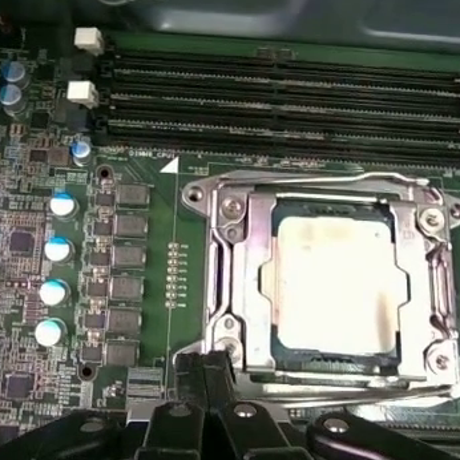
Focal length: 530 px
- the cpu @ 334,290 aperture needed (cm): 5.0
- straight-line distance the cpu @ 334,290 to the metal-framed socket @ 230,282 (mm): 34
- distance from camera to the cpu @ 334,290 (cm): 17.3
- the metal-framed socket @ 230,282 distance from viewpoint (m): 0.175
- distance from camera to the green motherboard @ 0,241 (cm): 18.1
